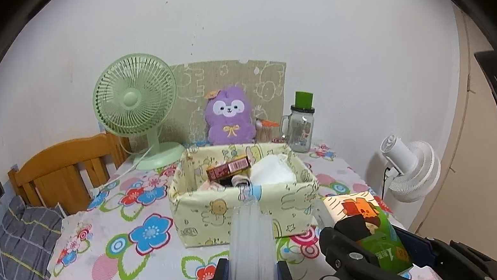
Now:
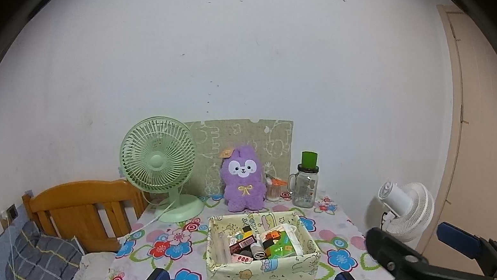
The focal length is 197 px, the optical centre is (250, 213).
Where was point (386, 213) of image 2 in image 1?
[389, 169]
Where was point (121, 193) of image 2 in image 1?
[101, 147]
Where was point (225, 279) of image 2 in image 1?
[192, 215]
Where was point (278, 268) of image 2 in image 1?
[263, 199]
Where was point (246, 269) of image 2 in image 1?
[218, 199]
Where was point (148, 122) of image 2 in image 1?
[122, 60]
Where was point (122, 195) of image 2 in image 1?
[101, 150]
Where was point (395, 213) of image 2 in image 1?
[399, 169]
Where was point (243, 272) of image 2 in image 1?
[215, 203]
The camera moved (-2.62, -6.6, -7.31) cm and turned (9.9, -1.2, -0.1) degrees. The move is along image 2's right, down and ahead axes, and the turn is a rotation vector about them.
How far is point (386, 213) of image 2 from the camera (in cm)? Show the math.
Match in image 1: (389, 169)
Lens distortion: too large to triangulate
Depth ≈ 72.2 cm
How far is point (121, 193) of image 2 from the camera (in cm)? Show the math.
Match in image 1: (101, 147)
Lens distortion: too large to triangulate
Depth ≈ 66.3 cm
